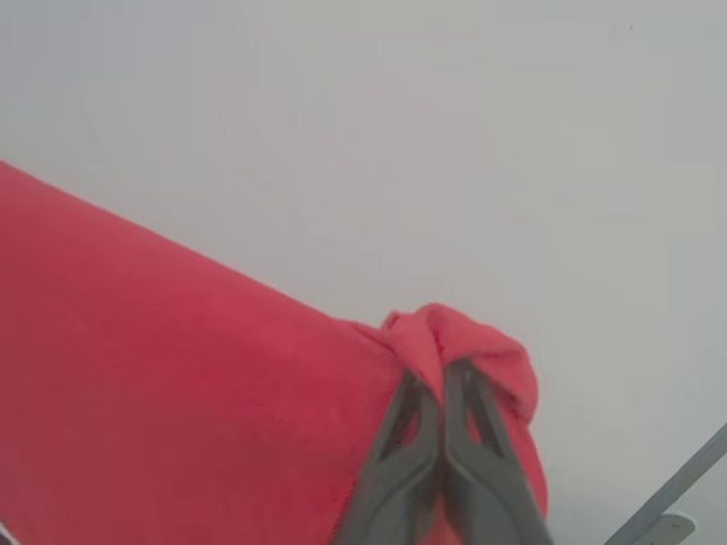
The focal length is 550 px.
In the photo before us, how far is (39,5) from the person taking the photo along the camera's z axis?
43.4 centimetres

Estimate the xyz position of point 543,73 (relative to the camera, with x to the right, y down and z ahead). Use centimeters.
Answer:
(12.1, -13.5, 36.2)

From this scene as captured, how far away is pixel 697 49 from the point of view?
32.7 cm

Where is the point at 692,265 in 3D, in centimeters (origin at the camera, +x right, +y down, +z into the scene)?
(25.8, -0.5, 40.7)

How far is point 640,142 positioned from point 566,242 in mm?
94

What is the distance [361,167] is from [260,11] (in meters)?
0.129

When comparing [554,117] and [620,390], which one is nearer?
[554,117]

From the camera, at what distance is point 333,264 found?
49.7cm

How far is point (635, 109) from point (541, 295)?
16.8 centimetres

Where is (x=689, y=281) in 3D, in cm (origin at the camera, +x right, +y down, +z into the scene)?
(26.0, 0.7, 41.4)

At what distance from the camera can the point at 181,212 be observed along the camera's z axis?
0.510 metres

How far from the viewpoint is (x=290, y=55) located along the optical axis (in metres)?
0.404

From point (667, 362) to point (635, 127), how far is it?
0.221 metres

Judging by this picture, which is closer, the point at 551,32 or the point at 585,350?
the point at 551,32

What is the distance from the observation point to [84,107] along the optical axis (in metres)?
0.474

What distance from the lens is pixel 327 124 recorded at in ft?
1.394

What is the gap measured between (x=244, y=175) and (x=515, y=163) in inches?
8.68

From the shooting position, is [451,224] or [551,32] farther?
[451,224]

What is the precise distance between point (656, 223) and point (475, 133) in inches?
6.04

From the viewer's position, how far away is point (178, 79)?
43.8 centimetres

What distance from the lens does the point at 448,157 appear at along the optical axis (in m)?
0.414
